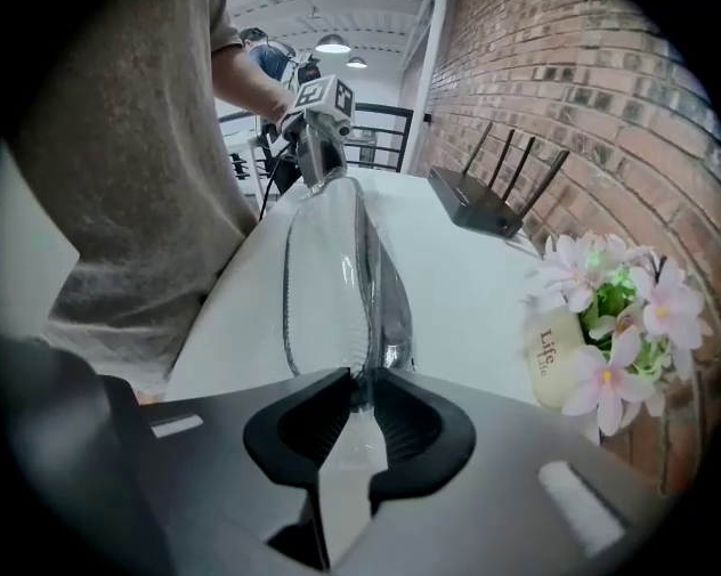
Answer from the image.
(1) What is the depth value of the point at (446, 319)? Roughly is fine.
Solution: It's roughly 186 mm from the lens.
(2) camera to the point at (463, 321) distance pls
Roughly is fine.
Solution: I'd say 186 mm.
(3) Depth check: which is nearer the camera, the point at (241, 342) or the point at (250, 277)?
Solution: Closer: the point at (241, 342)
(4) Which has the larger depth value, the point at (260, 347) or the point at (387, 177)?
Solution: the point at (387, 177)
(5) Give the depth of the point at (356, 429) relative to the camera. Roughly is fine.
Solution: I'd estimate 121 mm.
